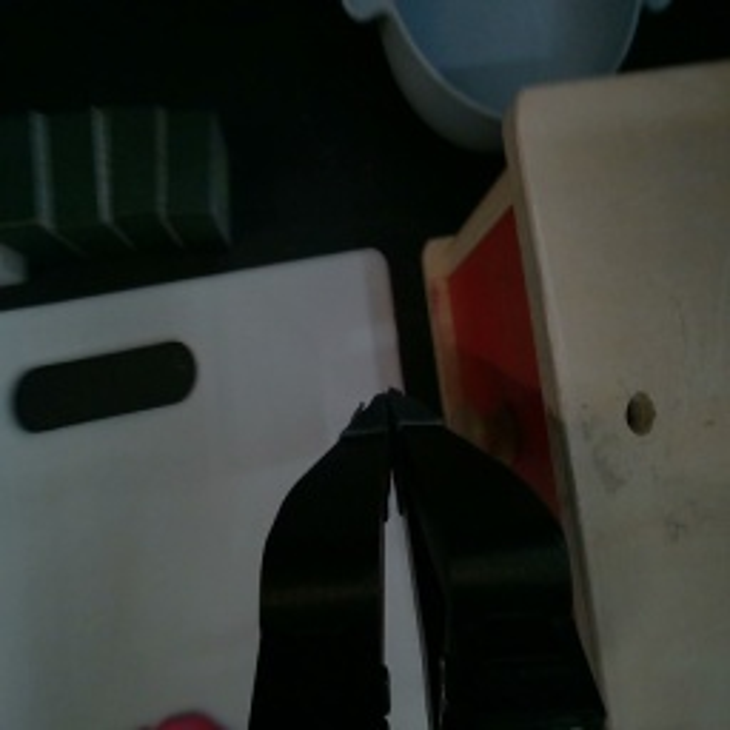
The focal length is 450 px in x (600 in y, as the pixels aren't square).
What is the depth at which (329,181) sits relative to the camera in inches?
8.70

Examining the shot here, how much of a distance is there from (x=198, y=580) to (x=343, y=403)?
0.294ft

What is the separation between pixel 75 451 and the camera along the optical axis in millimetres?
199

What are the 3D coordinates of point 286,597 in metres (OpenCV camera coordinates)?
(-0.012, 0.027, 0.070)

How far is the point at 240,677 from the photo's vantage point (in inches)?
7.92

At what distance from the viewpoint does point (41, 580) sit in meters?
0.193

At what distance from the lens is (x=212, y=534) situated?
0.668 feet

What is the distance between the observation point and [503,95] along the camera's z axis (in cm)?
24.1

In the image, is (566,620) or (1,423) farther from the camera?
(1,423)

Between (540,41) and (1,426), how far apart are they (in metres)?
0.306

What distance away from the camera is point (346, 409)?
0.216 m

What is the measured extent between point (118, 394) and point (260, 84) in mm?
132

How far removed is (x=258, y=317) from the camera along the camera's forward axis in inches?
8.36

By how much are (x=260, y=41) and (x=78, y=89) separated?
0.089 meters

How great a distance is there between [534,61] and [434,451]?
21.7 centimetres

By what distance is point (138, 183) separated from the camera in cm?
17.2

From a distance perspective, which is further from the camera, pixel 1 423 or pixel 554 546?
pixel 1 423

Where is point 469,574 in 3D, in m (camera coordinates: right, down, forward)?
(0.017, 0.025, 0.070)

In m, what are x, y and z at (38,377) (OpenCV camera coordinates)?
(-0.146, 0.004, 0.198)

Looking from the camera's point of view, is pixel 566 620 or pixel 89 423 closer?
pixel 566 620

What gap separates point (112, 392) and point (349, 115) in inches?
5.95
